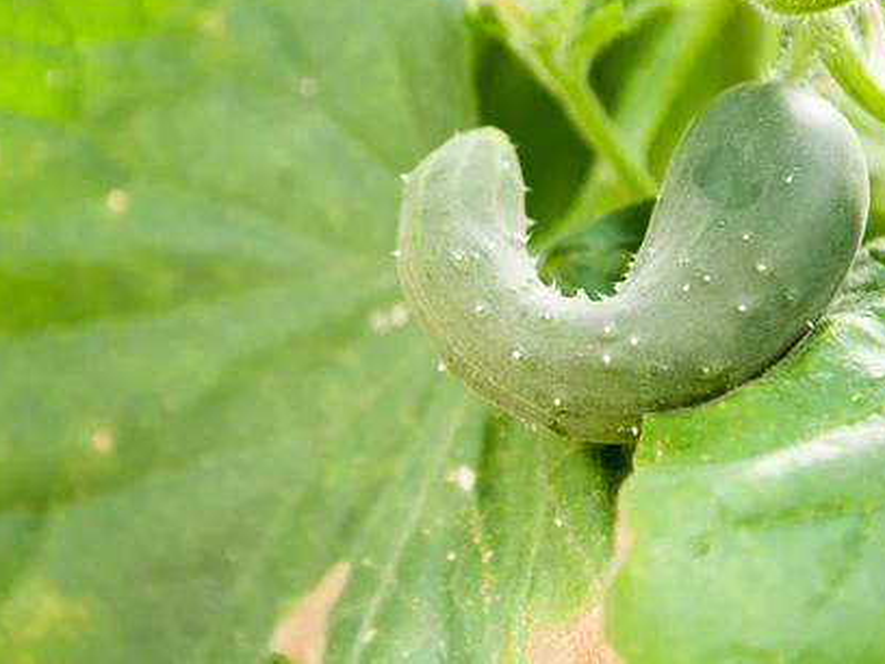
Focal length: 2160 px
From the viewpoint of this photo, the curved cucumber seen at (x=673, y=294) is 16.6 inches away.
